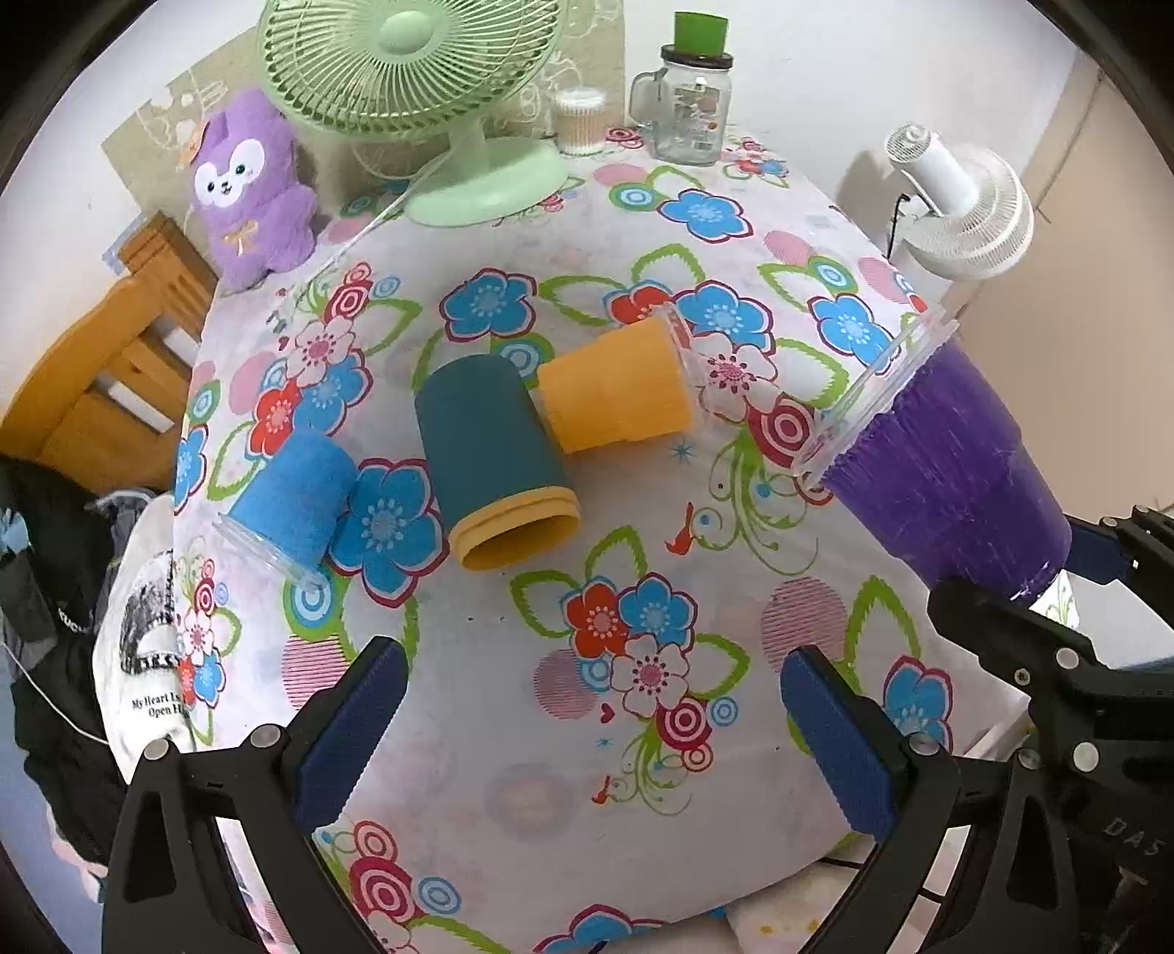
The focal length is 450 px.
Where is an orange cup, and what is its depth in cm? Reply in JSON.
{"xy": [616, 396], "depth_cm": 21.9}
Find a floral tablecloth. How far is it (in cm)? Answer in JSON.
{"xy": [660, 734], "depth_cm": 21.5}
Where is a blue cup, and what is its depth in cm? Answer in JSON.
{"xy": [293, 500], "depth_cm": 20.8}
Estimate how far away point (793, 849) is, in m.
0.186
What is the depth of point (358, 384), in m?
0.293
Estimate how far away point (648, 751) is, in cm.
21.2
